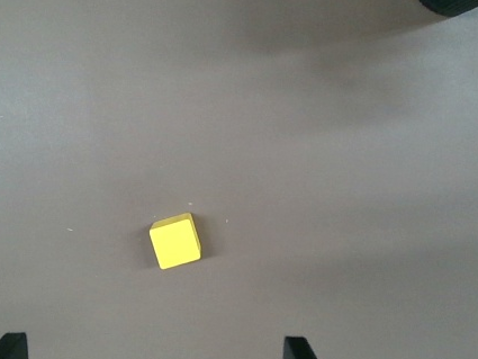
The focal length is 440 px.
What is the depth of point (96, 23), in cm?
52.0
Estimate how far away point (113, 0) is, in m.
0.517
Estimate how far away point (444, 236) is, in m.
0.537
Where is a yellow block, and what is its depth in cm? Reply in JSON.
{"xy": [174, 236], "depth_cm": 49.7}
